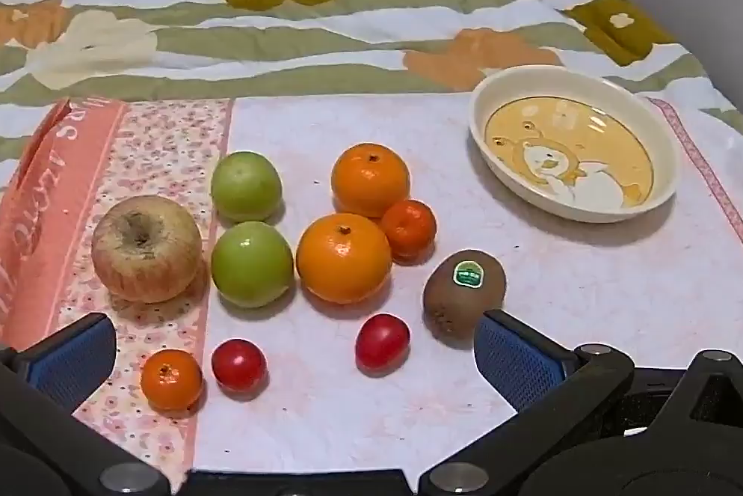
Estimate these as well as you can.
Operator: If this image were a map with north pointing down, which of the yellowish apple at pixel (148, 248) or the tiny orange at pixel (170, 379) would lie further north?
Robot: the tiny orange
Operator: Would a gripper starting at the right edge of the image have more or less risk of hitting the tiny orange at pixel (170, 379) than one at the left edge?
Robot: less
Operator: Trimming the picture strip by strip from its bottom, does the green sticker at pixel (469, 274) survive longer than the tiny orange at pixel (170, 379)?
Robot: yes
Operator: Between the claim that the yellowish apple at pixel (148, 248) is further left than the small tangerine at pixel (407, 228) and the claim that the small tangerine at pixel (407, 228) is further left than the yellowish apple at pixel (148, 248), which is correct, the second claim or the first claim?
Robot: the first claim
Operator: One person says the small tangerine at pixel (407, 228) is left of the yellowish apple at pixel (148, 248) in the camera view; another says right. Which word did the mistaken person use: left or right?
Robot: left
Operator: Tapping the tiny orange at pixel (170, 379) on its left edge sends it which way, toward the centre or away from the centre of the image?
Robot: toward the centre
